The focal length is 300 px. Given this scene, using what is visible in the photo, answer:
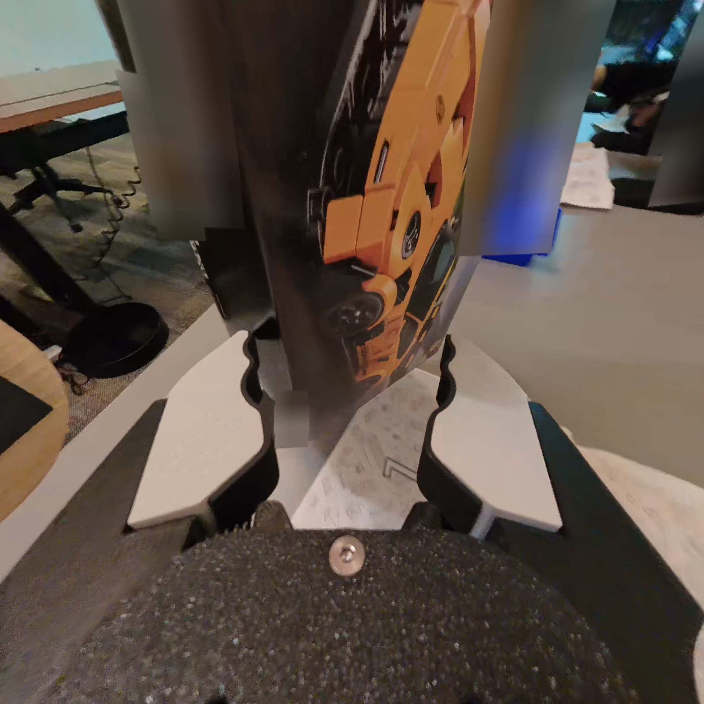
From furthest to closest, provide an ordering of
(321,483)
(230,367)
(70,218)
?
(70,218) > (321,483) > (230,367)

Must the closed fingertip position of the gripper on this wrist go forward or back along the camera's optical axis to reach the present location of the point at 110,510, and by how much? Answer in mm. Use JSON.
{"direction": "back", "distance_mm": 85}

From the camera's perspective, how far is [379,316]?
129mm

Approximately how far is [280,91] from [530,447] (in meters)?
0.10

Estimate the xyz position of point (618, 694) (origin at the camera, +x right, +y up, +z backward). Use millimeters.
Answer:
(33, -43, -37)

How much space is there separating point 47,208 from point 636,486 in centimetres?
329.3

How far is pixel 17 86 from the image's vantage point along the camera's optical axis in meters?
1.19

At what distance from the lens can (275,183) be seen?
73 millimetres

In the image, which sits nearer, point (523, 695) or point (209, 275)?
point (523, 695)

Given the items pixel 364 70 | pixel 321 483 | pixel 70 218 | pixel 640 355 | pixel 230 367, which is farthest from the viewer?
pixel 70 218

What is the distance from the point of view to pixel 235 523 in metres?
0.07

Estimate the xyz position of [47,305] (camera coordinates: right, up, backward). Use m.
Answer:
(-1.512, 0.232, -1.464)

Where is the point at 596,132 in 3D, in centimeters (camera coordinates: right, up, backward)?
(74.9, 67.1, -90.5)

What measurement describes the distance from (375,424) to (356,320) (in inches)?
6.99

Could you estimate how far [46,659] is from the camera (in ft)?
0.14

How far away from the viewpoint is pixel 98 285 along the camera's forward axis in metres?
1.57

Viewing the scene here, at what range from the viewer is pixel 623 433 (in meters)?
0.29

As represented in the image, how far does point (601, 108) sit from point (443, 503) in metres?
1.45

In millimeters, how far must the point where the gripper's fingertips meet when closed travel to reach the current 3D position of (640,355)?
406

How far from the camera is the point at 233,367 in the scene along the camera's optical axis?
98mm

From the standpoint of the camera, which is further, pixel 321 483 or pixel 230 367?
pixel 321 483

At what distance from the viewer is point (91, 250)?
69.94 inches

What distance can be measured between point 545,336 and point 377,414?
0.26 m

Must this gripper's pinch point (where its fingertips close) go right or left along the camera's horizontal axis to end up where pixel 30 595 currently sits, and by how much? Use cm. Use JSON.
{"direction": "left", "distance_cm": 5.0}

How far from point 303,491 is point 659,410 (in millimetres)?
370

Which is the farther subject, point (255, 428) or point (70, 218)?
point (70, 218)

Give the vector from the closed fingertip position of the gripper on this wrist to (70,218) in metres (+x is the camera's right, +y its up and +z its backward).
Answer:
(-1.812, 0.850, -1.756)
